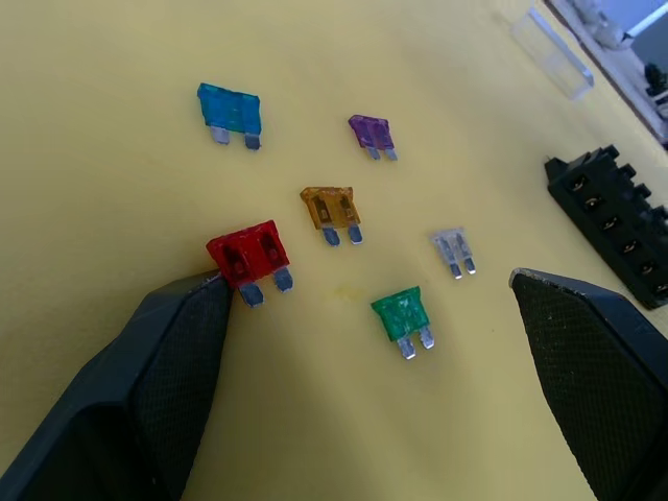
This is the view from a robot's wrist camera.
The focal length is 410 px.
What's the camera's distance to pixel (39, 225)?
Measured from the camera, pixel (39, 225) is 83 mm away.

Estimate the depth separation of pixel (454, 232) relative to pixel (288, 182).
Compared with pixel (288, 182), pixel (454, 232) is farther from the lens by 29 mm.

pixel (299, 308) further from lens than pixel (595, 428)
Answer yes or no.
yes

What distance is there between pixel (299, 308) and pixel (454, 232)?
Pixel (454, 232) lies at a distance from pixel (299, 308) of about 76 mm.

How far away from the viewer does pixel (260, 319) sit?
The camera is separated from pixel (260, 319) by 99 mm.

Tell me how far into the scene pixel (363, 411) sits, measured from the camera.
From the lens, pixel (363, 411) is about 105 mm away.

